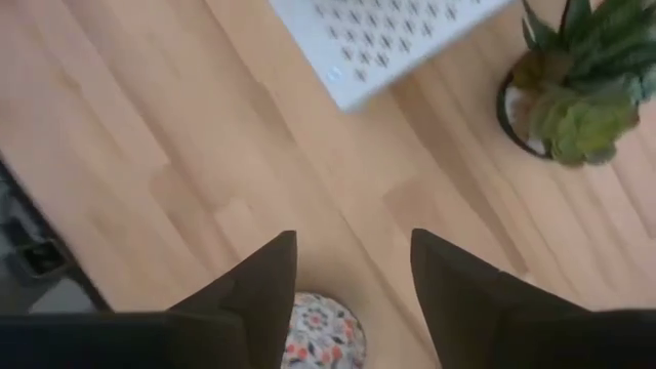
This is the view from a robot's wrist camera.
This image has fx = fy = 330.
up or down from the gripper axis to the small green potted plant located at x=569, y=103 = up
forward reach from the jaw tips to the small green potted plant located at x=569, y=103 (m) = 0.16
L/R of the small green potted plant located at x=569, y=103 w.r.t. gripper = right
